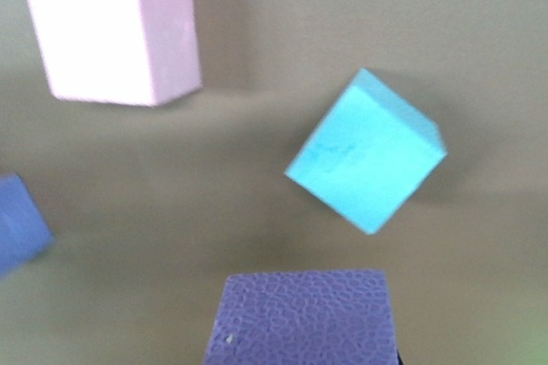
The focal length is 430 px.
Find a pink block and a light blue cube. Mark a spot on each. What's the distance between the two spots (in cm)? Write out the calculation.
Pink block: at (115, 30), depth ≈ 21.0 cm
Light blue cube: at (374, 146), depth ≈ 21.5 cm
Gap across the image ≈ 14.0 cm
Depth gap = 21.5 - 21.0 = 0.5 cm
Distance = √(gap across the image² + depth gap²) = √(14.0² + 0.5²) = 14.0 cm
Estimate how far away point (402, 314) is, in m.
0.331
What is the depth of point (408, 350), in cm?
34.5
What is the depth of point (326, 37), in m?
0.253
